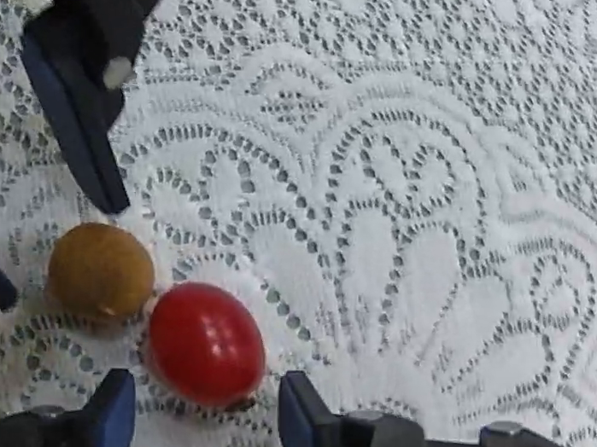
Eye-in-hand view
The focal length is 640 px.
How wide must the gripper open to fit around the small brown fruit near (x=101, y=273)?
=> 2.9 centimetres
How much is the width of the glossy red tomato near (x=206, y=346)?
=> 3.4 centimetres
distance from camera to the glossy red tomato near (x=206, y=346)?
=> 15.9 centimetres
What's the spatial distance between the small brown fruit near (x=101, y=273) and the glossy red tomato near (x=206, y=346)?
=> 3.4 centimetres
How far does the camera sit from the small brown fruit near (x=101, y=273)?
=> 16.6 centimetres
